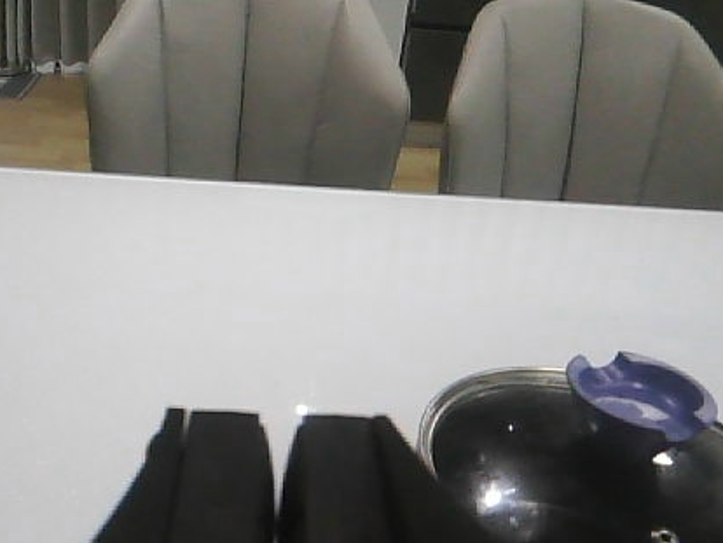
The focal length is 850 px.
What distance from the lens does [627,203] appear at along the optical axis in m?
1.42

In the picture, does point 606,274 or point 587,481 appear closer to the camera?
point 587,481

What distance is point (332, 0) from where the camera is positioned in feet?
4.30

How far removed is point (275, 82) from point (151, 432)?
0.90 metres

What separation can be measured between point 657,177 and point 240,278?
35.30 inches

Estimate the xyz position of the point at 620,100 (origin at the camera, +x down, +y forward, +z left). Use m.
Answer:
(-0.267, 1.380, -0.402)

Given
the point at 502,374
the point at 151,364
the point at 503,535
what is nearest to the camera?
the point at 503,535

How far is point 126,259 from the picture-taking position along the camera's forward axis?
0.71m

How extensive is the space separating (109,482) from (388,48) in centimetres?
96.5

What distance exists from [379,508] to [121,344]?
53.2cm

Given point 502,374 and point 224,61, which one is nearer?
point 502,374

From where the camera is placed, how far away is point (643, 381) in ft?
1.31

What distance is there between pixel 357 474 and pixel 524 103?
4.315ft

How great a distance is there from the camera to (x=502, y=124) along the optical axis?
1.33 meters

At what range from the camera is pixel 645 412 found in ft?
1.23

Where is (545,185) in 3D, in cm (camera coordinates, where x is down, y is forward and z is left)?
(-13.9, 142.0, -29.7)

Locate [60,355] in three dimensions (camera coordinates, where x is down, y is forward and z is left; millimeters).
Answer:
(57, 573, 206)

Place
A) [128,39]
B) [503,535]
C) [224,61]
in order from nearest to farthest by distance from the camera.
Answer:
[503,535], [128,39], [224,61]

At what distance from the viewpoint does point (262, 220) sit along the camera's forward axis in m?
0.82

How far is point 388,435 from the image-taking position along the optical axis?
10.4 cm

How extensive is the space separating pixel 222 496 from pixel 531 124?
1.33m

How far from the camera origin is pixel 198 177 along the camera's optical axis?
1.34 metres

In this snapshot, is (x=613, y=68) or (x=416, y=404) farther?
(x=613, y=68)
